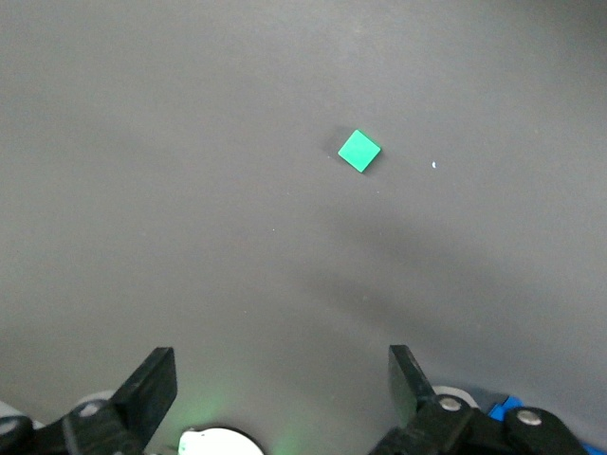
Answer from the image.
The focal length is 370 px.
Q: displacement to the green cube located at (x=358, y=151), fingertip origin, gripper axes
A rough figure will do.
A: 7 centimetres right, 13 centimetres up and 30 centimetres forward.
